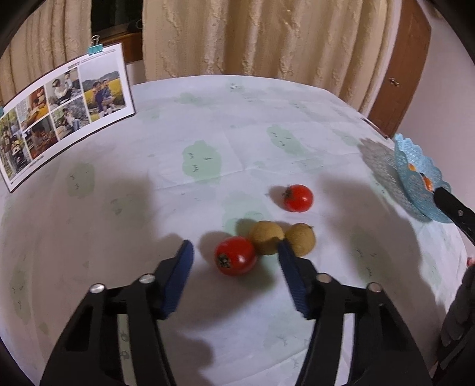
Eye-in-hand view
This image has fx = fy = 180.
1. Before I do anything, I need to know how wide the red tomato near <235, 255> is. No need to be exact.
1 inch
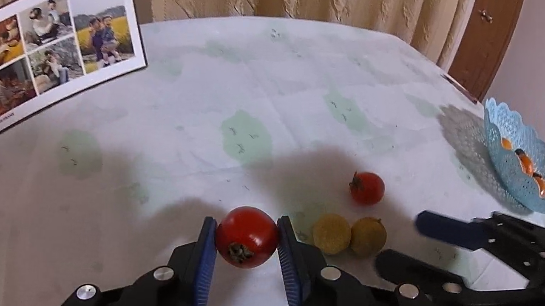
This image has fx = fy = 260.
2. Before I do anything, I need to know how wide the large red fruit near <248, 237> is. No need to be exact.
1 inch
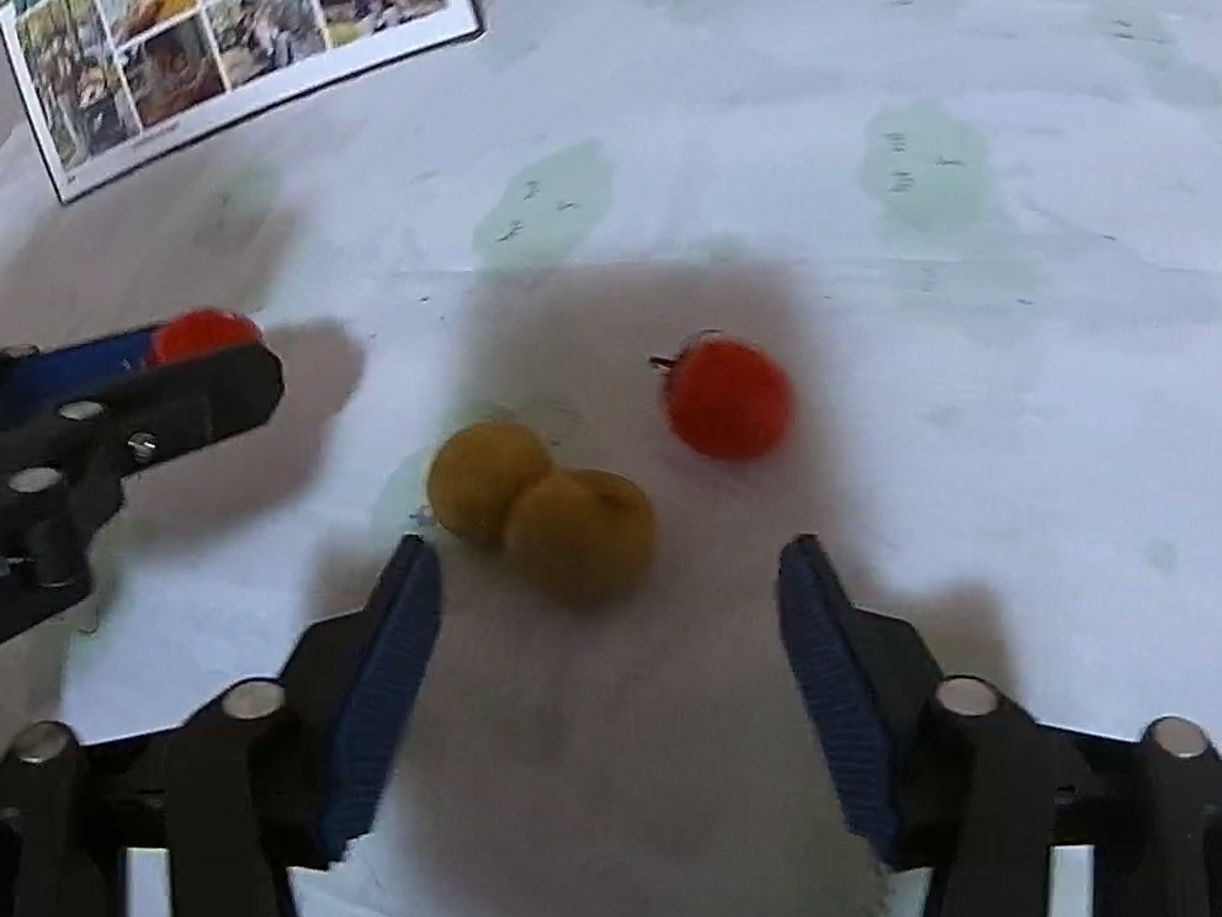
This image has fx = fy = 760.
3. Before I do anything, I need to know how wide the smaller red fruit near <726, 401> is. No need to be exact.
1 inch
